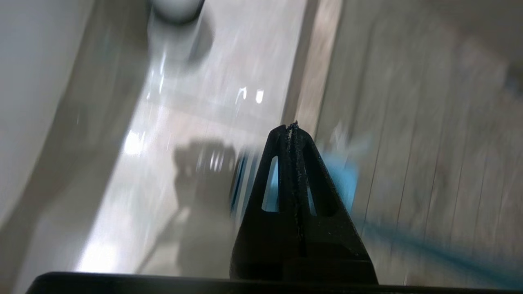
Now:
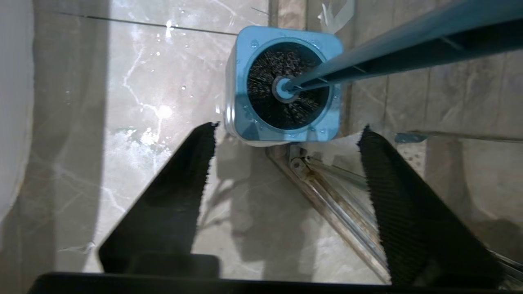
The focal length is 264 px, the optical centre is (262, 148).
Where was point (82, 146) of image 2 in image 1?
[80, 208]
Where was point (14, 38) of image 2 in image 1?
[52, 97]
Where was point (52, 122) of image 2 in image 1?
[56, 179]
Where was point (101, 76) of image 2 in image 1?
[121, 144]
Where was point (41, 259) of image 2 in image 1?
out of view
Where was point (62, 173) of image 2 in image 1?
[48, 234]
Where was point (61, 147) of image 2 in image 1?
[57, 206]
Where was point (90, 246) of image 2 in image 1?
out of view
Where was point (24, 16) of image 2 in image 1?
[68, 79]
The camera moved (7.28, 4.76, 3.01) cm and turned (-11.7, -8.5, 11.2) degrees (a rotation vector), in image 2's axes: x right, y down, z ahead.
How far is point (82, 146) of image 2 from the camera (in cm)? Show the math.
Match in image 1: (80, 208)
Lens distortion: small
With the camera's turn undone = (80, 208) rotated by (11.7, 8.5, -11.2) degrees = (146, 177)
Parallax in x = 146 - 82 = 64 px
Pixels from centre = 146 - 262 = -116 px
Depth = (focal length * move right - pixels from centre * move ahead) / parallax = (264 * 7.28 - (-116) * 3.01) / 64 = (1921.92 - (-349.16)) / 64 = 2271.08 / 64 = 35.5 cm
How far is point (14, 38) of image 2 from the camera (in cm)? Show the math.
Match in image 1: (52, 97)
Lens distortion: small
With the camera's turn undone = (52, 97) rotated by (11.7, 8.5, -11.2) degrees = (92, 84)
Parallax in x = 92 - 14 = 78 px
Pixels from centre = 92 - 262 = -170 px
Depth = (focal length * move right - pixels from centre * move ahead) / parallax = (264 * 7.28 - (-170) * 3.01) / 78 = (1921.92 - (-511.7)) / 78 = 2433.62 / 78 = 31.2 cm
